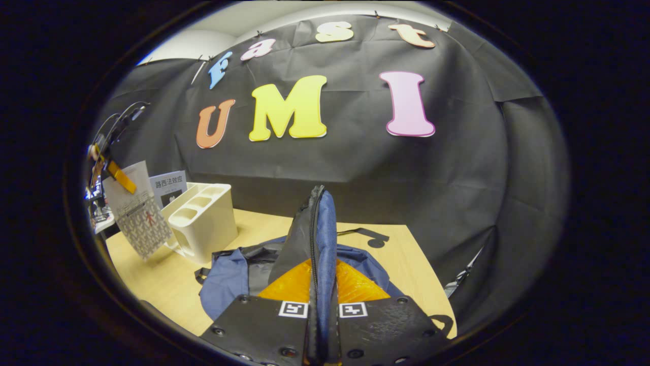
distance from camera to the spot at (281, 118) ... 576 millimetres
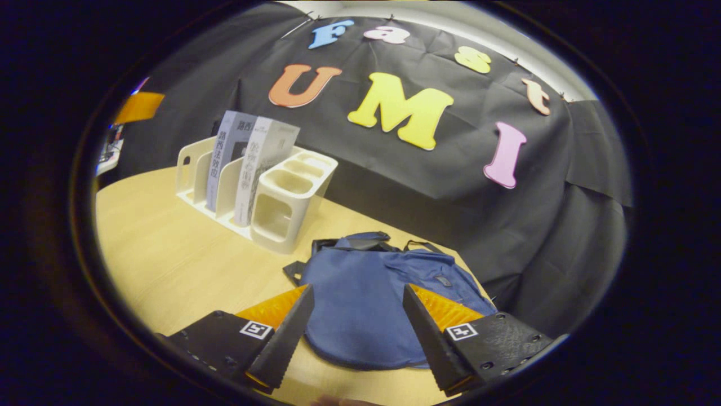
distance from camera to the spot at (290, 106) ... 649 millimetres
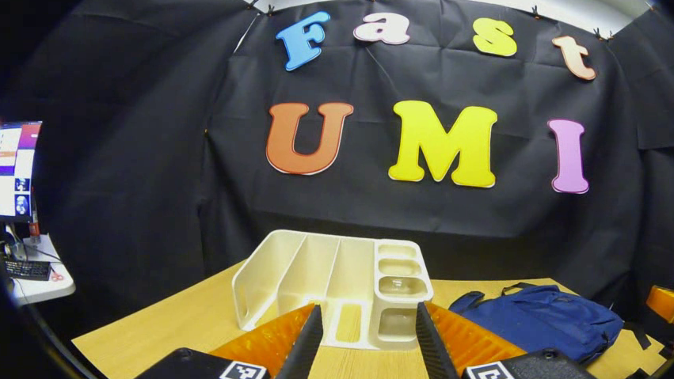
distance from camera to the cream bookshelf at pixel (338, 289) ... 545 millimetres
